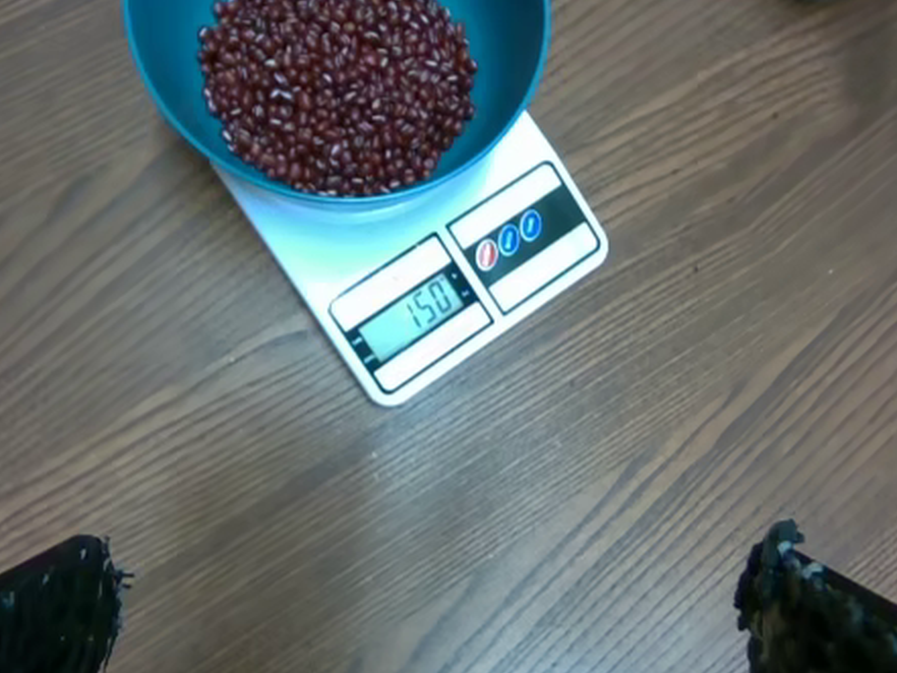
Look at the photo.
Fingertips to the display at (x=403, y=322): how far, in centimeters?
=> Around 24.1cm.
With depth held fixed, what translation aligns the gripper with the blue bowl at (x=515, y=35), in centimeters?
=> 3.4cm to the right; 6.5cm up.
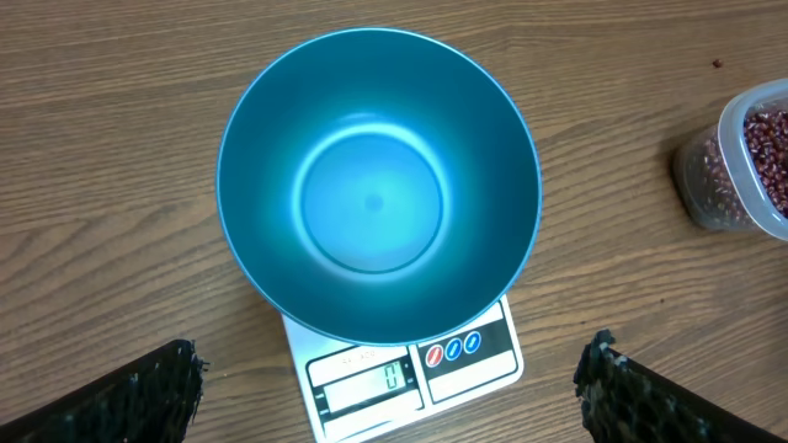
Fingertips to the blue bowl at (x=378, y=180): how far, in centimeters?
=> Around 18.3cm.
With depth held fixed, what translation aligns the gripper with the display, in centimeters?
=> 0.8cm to the left; 13.8cm down.
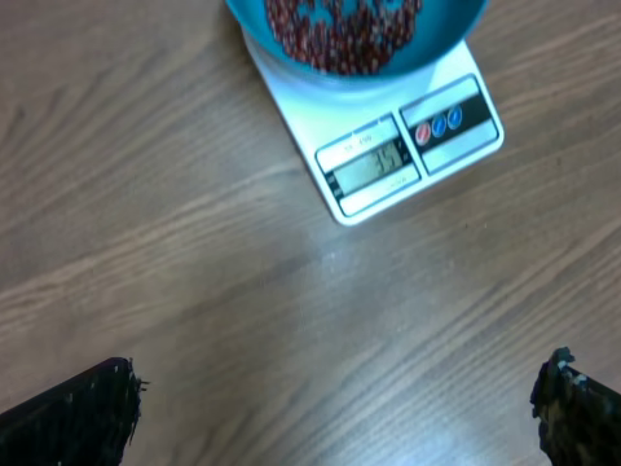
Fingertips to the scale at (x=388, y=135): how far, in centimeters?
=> Around 25.1cm.
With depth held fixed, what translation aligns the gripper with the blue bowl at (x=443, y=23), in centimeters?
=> 6.8cm to the right; 7.5cm up.
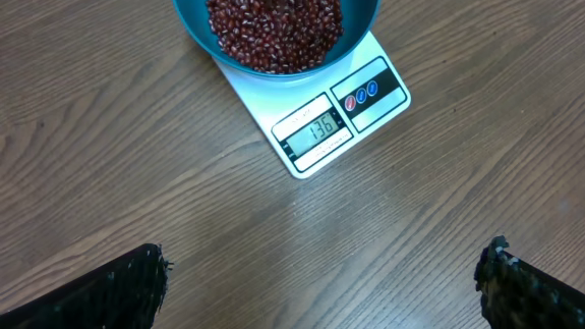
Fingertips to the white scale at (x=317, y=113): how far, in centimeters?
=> Around 24.8cm.
